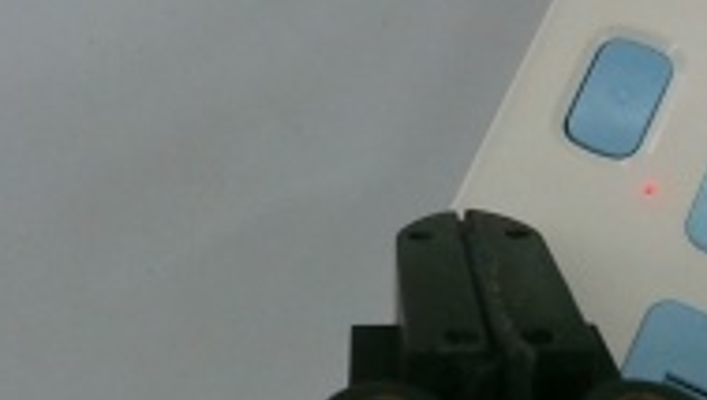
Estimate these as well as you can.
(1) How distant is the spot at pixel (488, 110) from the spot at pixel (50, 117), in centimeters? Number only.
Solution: 9.3
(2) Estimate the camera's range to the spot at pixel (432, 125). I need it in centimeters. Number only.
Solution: 15.6
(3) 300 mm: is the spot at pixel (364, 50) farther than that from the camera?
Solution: no
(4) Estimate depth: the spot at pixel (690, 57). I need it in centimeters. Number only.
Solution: 11.7
